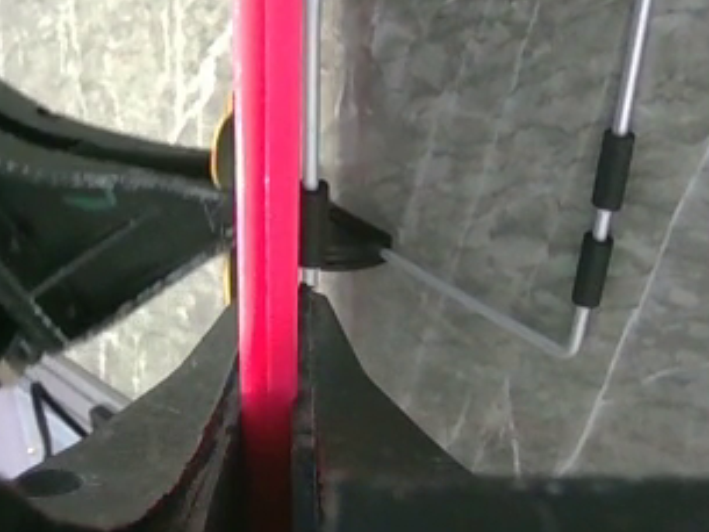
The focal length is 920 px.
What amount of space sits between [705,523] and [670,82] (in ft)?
0.89

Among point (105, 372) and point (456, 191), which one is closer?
point (456, 191)

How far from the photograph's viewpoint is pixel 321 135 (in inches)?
16.36

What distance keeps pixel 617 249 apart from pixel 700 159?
0.154 ft

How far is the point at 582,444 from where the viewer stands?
362 millimetres

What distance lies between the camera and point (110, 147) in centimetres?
28.5

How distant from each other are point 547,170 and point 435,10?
74 mm

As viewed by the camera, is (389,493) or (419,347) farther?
(419,347)

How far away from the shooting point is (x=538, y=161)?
33.0cm

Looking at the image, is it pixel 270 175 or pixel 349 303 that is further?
pixel 349 303

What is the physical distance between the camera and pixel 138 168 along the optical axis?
282 millimetres

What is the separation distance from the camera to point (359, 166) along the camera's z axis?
403 millimetres

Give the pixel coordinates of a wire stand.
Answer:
(614,173)

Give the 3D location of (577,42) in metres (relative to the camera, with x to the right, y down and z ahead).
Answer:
(0.074, -0.074, 0.301)

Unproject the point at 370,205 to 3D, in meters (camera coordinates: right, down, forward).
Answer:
(0.007, -0.027, 0.406)

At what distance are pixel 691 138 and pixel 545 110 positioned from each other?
54 mm

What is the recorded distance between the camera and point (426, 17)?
346 millimetres

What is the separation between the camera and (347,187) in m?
0.41
